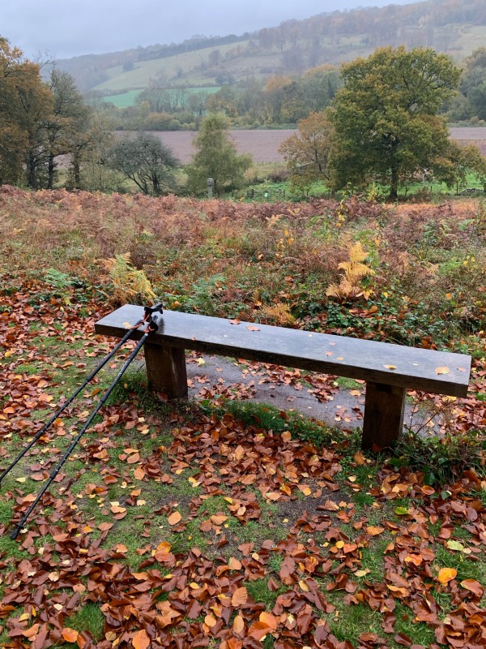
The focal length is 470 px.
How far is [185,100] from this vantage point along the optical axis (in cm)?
6938

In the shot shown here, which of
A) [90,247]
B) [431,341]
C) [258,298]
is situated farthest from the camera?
[90,247]

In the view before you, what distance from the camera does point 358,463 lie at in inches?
132

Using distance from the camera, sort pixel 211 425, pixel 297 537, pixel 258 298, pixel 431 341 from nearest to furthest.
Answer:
pixel 297 537, pixel 211 425, pixel 431 341, pixel 258 298

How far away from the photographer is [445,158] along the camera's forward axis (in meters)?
23.4

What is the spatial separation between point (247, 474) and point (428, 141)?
23354mm

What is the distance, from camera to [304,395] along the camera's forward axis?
4.36 metres

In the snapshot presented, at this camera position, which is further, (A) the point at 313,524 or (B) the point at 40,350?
(B) the point at 40,350

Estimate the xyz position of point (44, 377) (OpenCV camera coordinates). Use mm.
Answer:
(-1935, 516, 4605)

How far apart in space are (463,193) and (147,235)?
20.1 meters

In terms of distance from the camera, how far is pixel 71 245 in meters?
8.55

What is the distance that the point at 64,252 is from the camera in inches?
318

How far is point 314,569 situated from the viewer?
2.54 m

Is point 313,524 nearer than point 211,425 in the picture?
Yes

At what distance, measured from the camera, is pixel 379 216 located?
9555 millimetres

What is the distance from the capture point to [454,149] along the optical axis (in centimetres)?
2364

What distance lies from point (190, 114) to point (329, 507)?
207 feet

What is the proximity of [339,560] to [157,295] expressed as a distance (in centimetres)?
449

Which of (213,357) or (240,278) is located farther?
(240,278)

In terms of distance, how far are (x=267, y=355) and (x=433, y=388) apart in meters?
1.15

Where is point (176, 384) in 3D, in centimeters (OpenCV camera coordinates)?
(-58, 52, 410)

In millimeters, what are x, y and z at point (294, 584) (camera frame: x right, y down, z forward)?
(267, 1348, 2457)

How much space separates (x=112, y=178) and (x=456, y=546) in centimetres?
2793
